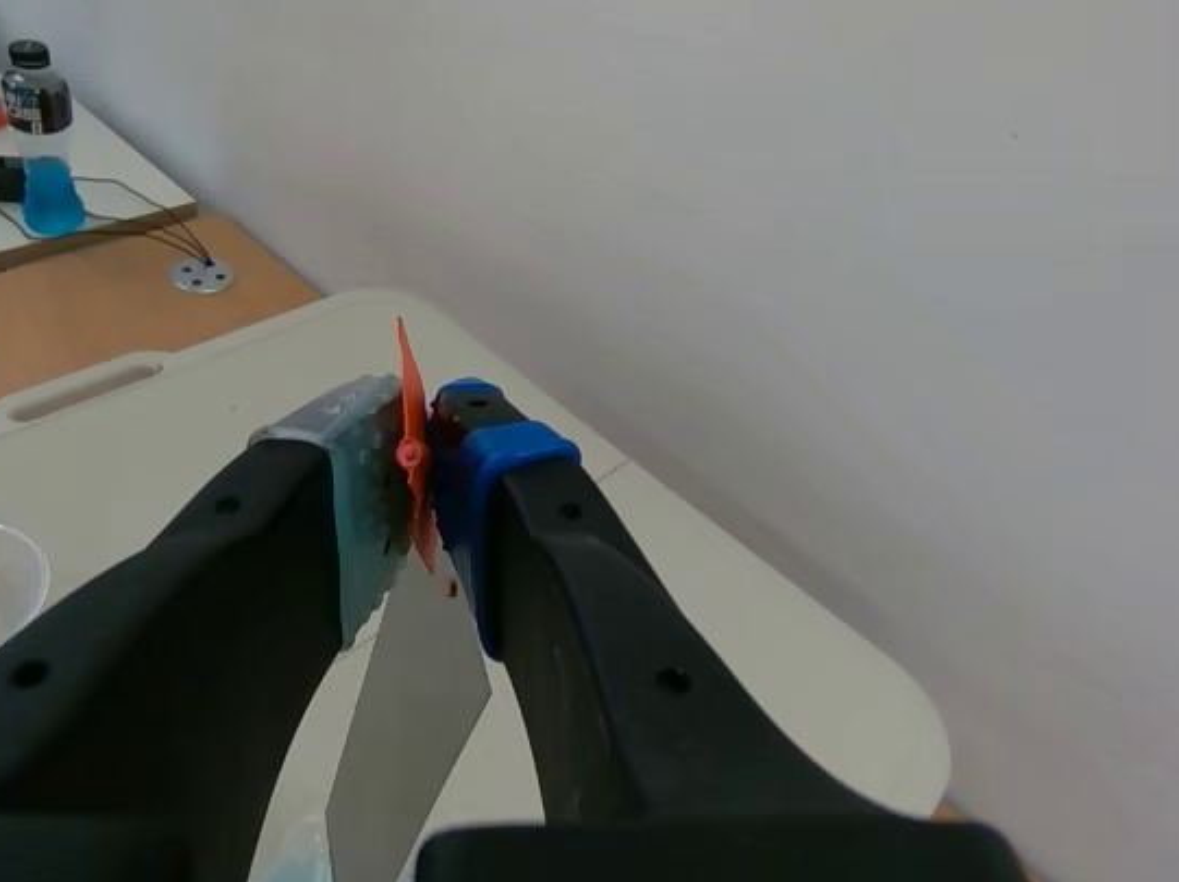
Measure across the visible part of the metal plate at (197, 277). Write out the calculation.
Actual span ≈ 7.1 cm
Edge pixels: (171, 275), (232, 275)
Span in the image = 232 - 171 = 61 px
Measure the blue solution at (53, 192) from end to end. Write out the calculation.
Actual span ≈ 9.3 cm
Edge pixels: (53, 157), (53, 236)
Span in the image = 236 - 157 = 79 px
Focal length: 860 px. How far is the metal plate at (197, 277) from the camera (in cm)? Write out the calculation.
Distance = focal length · actual span / span in the image = 860 · 7.1 / 61 = 100.1 cm
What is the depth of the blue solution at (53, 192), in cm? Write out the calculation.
Distance = focal length · actual span / span in the image = 860 · 9.3 / 79 = 101.2 cm
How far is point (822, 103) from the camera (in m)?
0.574
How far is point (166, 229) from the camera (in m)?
1.099
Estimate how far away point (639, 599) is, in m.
0.075
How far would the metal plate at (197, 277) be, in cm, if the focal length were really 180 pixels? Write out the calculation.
Distance = focal length · actual span / span in the image = 180 · 7.1 / 61 = 21.0 cm
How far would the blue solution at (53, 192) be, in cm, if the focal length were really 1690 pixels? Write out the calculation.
Distance = focal length · actual span / span in the image = 1690 · 9.3 / 79 = 198.9 cm
